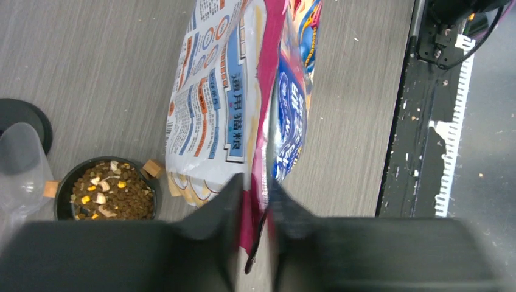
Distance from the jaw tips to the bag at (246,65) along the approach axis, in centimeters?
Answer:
6.1 cm
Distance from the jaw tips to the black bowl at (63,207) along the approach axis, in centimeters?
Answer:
8.1 cm
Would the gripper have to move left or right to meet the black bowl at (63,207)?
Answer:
left
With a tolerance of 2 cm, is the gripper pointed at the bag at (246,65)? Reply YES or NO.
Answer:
NO
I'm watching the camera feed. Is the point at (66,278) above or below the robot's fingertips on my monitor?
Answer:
below
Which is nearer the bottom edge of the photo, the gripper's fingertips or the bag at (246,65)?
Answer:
the gripper's fingertips
